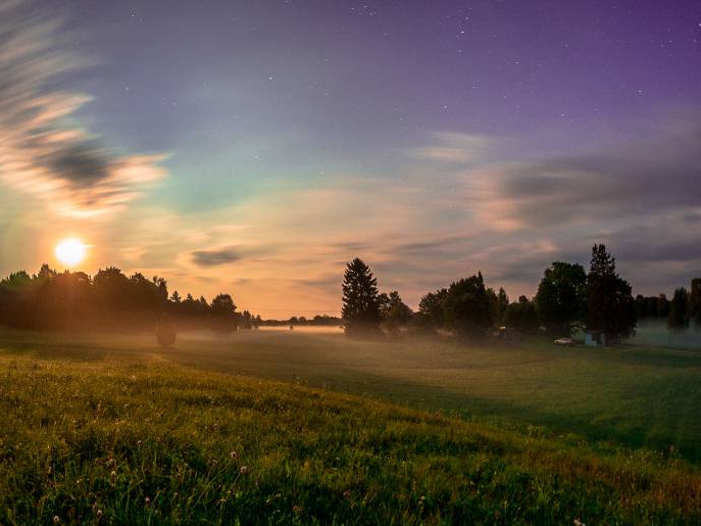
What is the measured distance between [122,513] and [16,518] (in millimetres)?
944

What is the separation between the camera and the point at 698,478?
995cm

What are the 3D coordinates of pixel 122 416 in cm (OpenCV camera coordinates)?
(-424, 286, 888)

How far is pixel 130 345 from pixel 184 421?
6312 cm

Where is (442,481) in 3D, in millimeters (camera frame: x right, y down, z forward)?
(1230, 2938, 6458)

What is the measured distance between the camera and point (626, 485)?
8136 millimetres

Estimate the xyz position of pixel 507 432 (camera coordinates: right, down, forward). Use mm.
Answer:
(5626, 6091, 17242)

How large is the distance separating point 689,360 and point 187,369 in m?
72.6

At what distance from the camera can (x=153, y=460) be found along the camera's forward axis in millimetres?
5729

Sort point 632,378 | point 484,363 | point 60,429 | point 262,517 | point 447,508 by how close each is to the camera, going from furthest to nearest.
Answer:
point 484,363
point 632,378
point 60,429
point 447,508
point 262,517

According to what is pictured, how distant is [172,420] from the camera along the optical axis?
882 centimetres

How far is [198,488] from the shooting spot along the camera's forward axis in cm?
481

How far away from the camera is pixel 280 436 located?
332 inches

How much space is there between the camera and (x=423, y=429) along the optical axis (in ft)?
37.6

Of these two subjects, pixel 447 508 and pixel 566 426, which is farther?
pixel 566 426

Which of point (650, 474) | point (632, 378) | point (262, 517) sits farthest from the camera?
point (632, 378)

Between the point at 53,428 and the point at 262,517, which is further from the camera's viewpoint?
the point at 53,428

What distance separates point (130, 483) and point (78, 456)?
155 cm

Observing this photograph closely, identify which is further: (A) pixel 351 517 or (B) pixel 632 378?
(B) pixel 632 378

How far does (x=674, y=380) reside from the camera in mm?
47150

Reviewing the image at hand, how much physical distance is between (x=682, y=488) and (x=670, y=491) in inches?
17.2

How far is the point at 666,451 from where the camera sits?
75.9 feet

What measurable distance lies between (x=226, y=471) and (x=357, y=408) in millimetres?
9285
